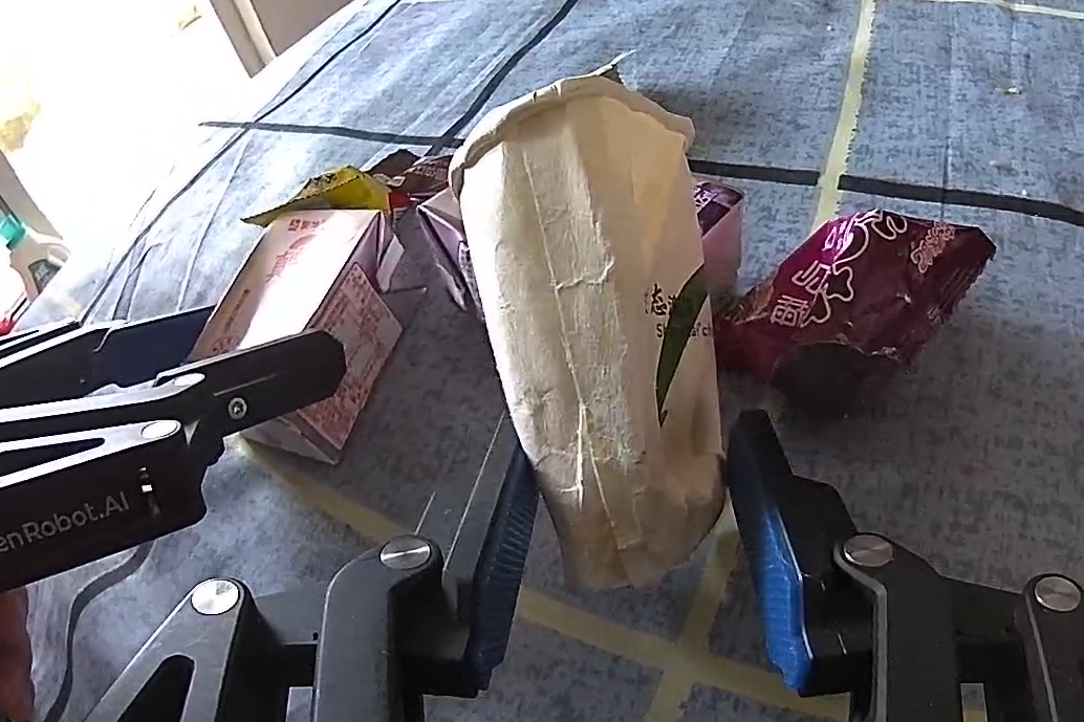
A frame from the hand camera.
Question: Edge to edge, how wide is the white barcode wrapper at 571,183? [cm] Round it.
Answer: Around 4 centimeters.

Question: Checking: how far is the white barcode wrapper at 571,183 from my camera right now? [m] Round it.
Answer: Around 0.10 meters.

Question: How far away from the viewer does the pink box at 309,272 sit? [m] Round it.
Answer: Around 0.18 meters.

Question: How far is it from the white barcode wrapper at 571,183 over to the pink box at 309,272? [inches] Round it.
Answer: Around 5 inches.

